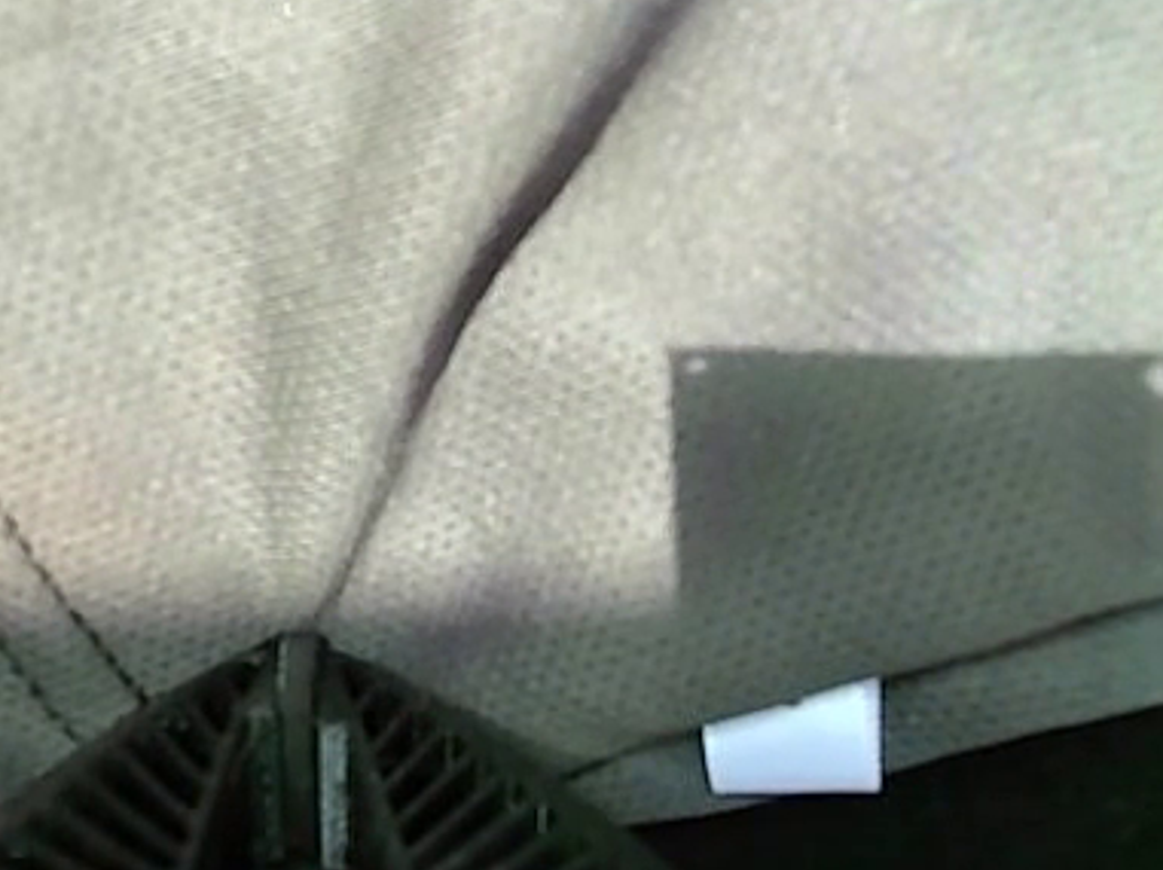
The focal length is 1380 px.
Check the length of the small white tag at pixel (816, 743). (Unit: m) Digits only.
0.016
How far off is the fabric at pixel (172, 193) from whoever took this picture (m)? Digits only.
0.124
